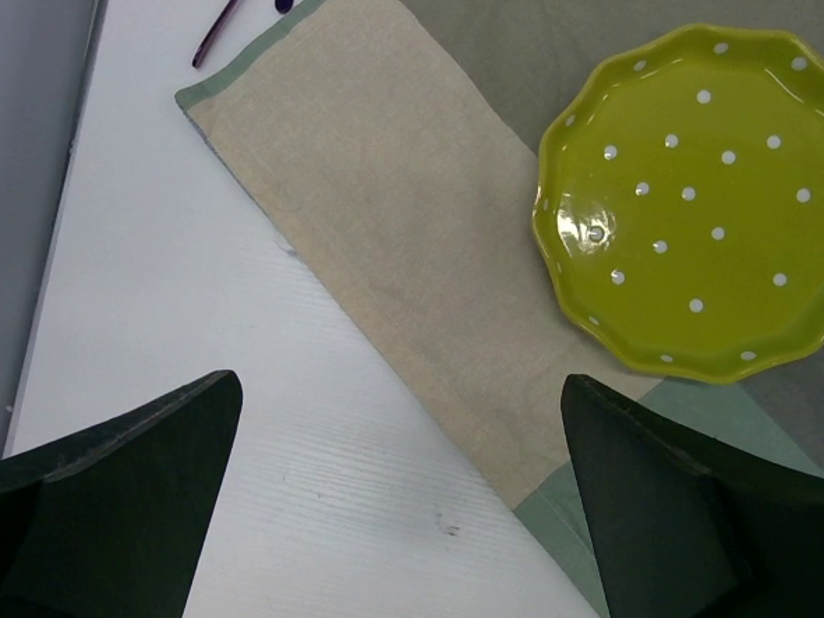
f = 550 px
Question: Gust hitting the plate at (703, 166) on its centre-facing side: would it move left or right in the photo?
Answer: Right

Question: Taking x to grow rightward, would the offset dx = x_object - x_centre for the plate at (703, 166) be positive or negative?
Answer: Positive

